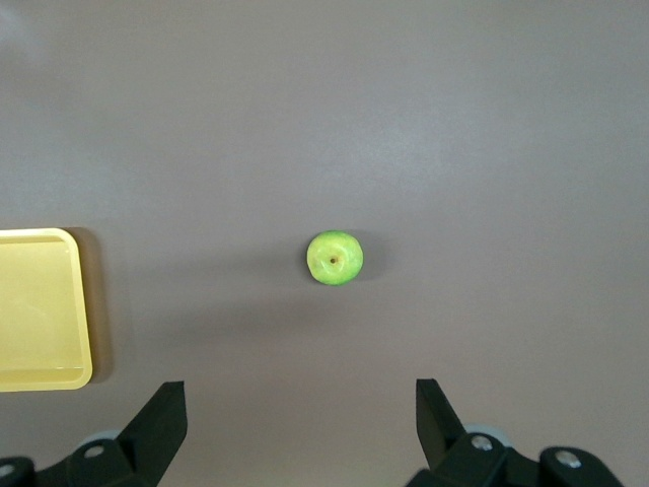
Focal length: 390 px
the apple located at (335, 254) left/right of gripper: right
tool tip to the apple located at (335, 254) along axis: 39.4 cm
